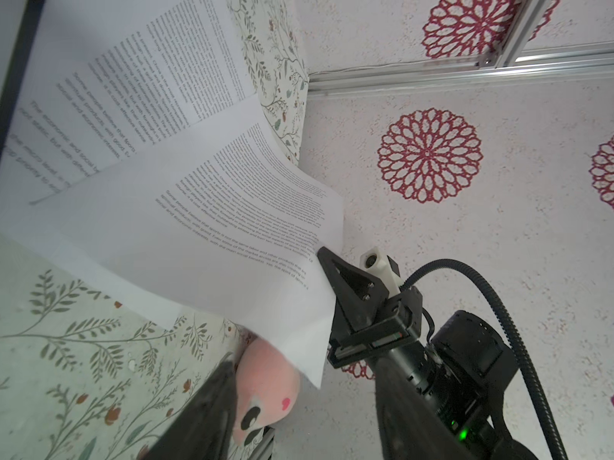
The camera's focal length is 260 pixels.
Which one's nearer, the point at (409, 408) or the point at (386, 203)?
A) the point at (409, 408) B) the point at (386, 203)
A) the point at (409, 408)
The point at (436, 364) or the point at (423, 217): which one is nearer the camera?
A) the point at (436, 364) B) the point at (423, 217)
A) the point at (436, 364)
Between the point at (279, 368) and the point at (12, 367), what's closest to the camera?
A) the point at (12, 367) B) the point at (279, 368)
A) the point at (12, 367)
